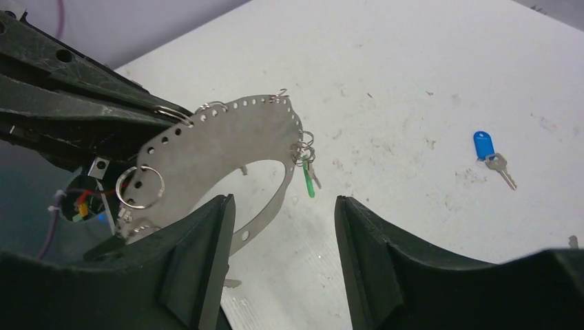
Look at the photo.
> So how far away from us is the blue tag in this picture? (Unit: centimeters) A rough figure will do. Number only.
41
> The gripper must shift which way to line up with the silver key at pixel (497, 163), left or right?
right
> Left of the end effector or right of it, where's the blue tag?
right
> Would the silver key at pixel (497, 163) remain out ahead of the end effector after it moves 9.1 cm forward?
yes
